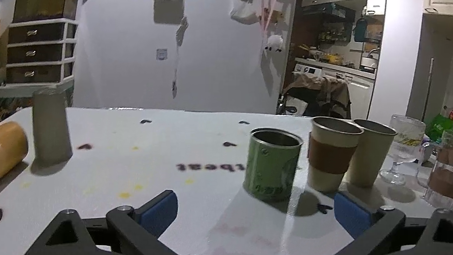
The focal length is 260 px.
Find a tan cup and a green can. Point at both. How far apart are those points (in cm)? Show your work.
Tan cup: pixel (334, 139), depth ≈ 34.3 cm
Green can: pixel (274, 150), depth ≈ 31.7 cm
Difference in the image plane ≈ 8.5 cm
Depth difference = 34.3 − 31.7 = 2.6 cm
Straight-line distance = √(difference in the image plane² + depth difference²) = √(8.5² + 2.6²) = 8.9 cm
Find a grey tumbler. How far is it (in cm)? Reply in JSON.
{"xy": [51, 134], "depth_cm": 31.2}
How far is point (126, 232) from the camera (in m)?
0.08
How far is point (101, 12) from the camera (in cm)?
98.1
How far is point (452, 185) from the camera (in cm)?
33.1
